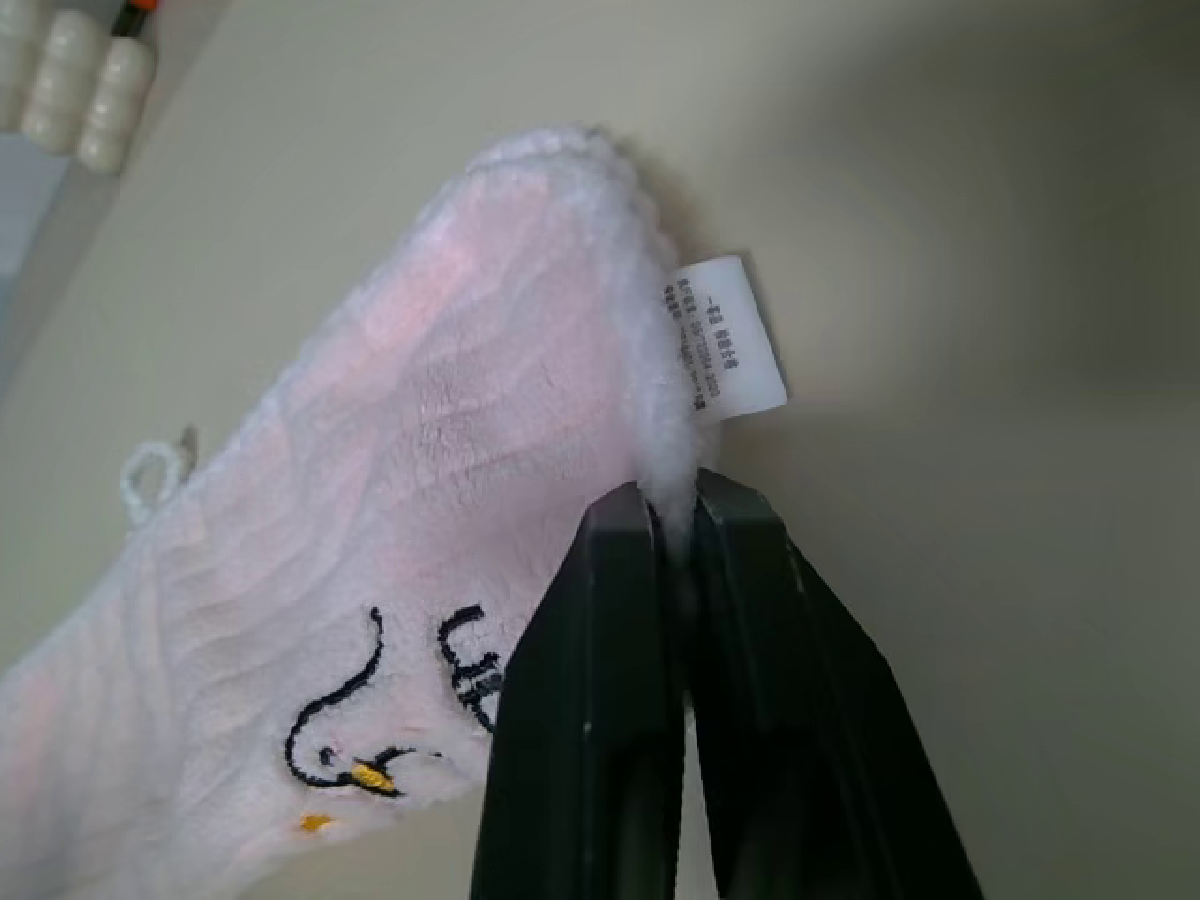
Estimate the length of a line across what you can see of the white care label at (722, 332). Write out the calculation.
Real span: about 2.4 cm
Endpoints: (702, 260), (746, 415)
Apparent span = sqrt((746 - 702)^2 + (415 - 260)^2) = 161 px
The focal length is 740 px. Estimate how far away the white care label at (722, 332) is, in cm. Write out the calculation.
Depth = focal length * real span / apparent span = 740 * 2.4 / 161 = 11.0 cm
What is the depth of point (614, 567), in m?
0.071
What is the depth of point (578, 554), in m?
0.075
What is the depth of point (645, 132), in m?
0.123
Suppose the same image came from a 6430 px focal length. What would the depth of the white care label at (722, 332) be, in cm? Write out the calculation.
Depth = focal length * real span / apparent span = 6430 * 2.4 / 161 = 95.9 cm
